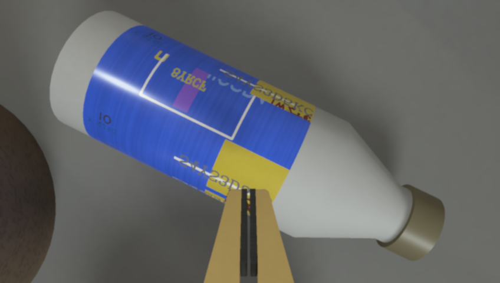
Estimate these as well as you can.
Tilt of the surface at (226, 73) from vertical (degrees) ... 38 deg
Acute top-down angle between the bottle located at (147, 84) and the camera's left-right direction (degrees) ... 26 deg
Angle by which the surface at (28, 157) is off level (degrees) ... 73 deg
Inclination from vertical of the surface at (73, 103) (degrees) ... 57 deg
